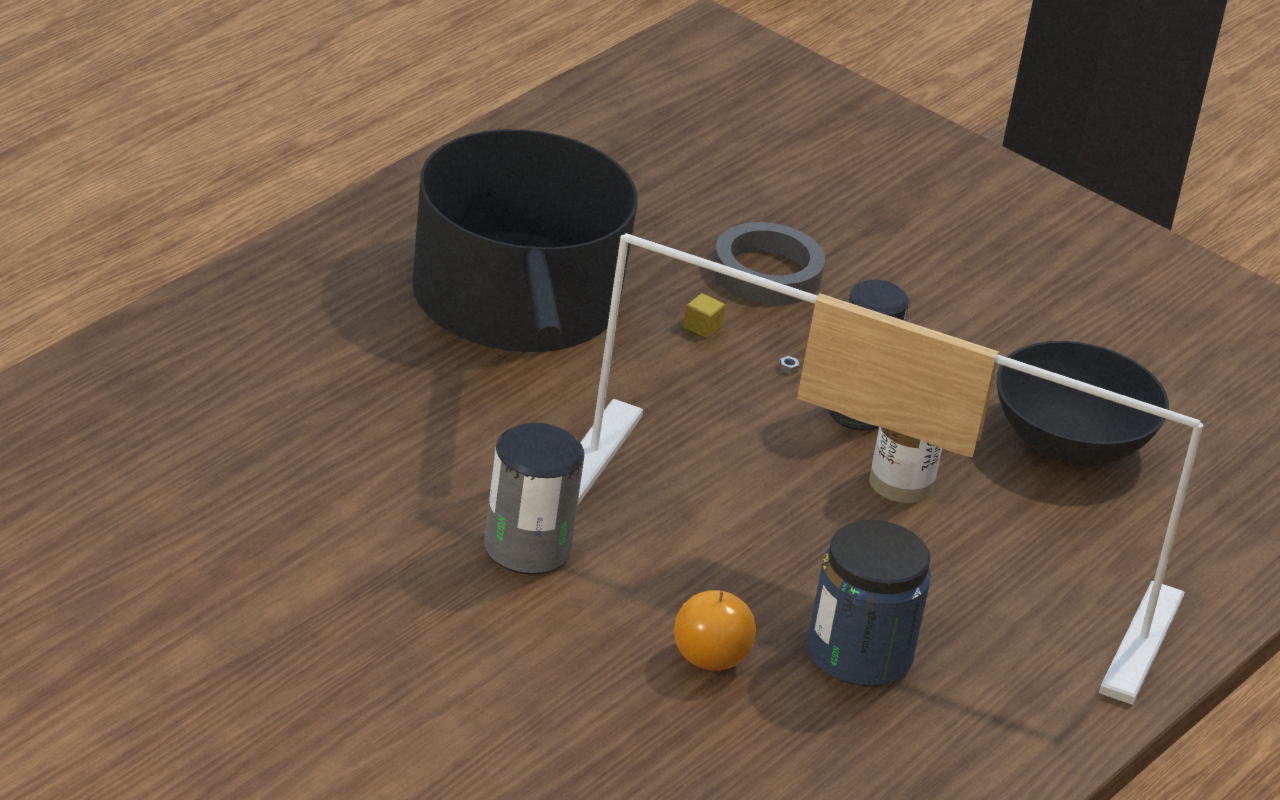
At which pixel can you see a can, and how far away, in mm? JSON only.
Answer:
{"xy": [533, 498], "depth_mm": 3115}

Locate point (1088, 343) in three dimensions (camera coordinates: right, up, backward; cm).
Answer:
(42.3, 5.3, -355.3)

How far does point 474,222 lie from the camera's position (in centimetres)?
356.0

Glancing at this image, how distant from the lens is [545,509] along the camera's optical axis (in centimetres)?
312.3

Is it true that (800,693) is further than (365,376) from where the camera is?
No

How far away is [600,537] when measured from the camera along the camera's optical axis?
322.0 centimetres

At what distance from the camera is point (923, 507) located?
130.36 inches

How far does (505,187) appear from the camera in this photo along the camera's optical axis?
11.644 feet

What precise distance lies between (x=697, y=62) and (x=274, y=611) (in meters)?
1.019

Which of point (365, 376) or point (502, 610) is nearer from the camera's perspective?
point (502, 610)

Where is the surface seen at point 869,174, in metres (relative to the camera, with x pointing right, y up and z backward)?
(0.228, 0.224, -3.749)

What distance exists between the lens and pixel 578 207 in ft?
11.633

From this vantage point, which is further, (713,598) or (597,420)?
(597,420)

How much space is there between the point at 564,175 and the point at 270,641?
26.38 inches

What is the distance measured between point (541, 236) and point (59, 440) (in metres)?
0.563

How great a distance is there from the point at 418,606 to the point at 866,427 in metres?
0.495

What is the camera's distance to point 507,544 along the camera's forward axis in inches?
123.98

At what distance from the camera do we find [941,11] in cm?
537.4
